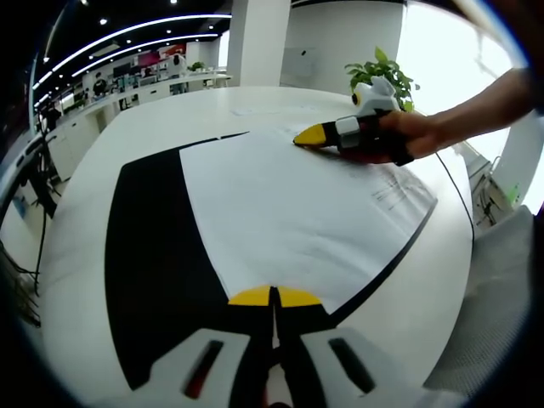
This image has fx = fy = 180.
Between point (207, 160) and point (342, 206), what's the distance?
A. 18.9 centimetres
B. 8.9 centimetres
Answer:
A.
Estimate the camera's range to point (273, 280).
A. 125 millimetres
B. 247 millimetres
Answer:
A.
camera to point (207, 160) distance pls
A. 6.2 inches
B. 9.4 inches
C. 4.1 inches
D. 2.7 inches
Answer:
B.
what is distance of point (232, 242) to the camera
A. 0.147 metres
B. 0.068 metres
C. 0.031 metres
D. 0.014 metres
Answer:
A.
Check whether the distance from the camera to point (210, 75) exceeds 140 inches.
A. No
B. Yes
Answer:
A.
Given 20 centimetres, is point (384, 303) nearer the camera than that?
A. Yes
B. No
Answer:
A.
